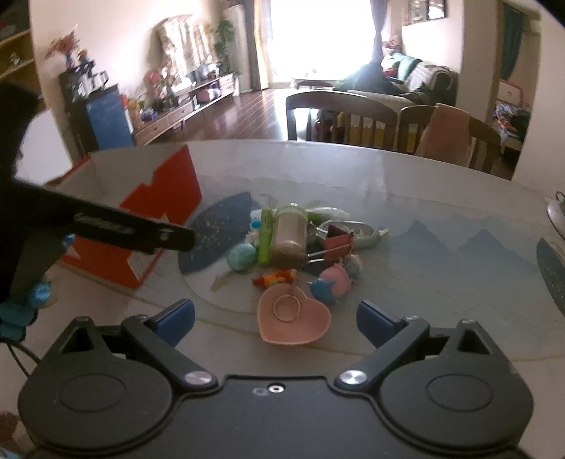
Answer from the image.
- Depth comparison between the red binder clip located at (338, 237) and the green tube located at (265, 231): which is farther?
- the green tube
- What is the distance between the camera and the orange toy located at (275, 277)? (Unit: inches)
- 11 inches
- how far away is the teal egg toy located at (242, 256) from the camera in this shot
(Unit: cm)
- 32 centimeters
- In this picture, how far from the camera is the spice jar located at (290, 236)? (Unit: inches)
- 12 inches
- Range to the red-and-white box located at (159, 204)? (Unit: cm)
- 33 centimeters
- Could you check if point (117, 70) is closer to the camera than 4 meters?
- yes
